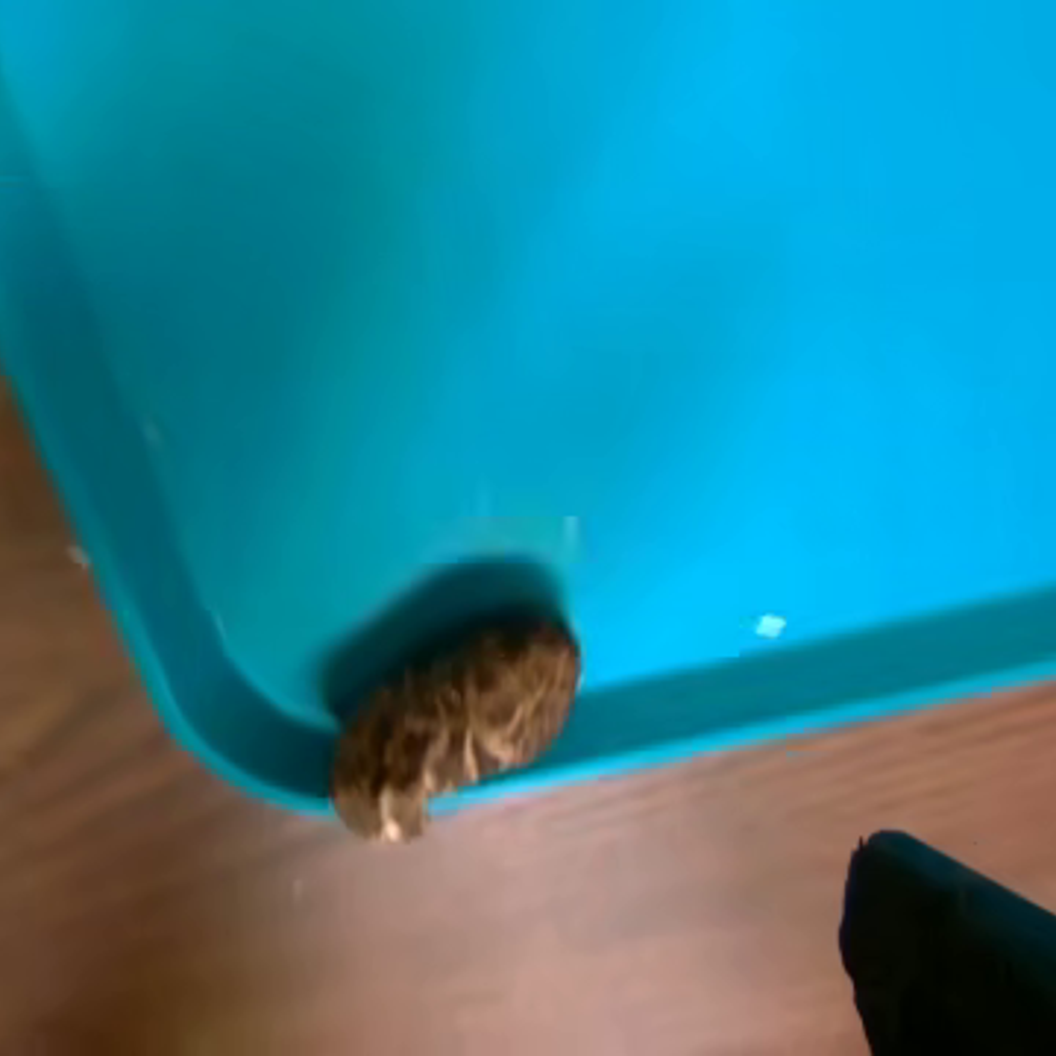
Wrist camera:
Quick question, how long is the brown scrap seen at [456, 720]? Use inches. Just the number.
2.4
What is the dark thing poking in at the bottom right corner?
Probably a gripper fingertip
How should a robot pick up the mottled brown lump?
Grip it gently across its narrower sides and lift straight up so it clears the rim without crumbling.
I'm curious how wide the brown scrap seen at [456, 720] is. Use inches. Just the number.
1.1
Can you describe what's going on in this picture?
A blue tray with a rounded corner and a raised rim sits on a brown wood-grain surface. A rough, mottled brown lump rests at its edge, and a black shape pokes in from the lower right. The picture is a little blurry.
